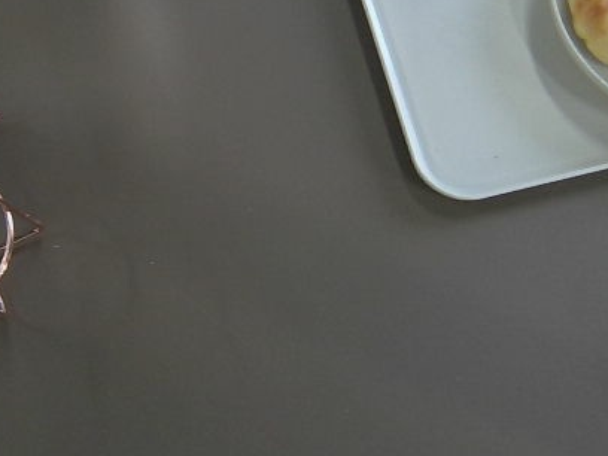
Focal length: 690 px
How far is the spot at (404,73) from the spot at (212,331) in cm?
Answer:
About 21.6cm apart.
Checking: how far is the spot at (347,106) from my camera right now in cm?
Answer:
Around 47.1cm.
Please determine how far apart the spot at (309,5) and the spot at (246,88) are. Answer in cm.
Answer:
Straight line: 7.8cm.
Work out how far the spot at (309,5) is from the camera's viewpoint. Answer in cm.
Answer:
I'd estimate 48.8cm.
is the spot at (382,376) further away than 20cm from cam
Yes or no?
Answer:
Yes.
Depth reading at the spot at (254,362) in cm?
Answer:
It's about 43.2cm away.
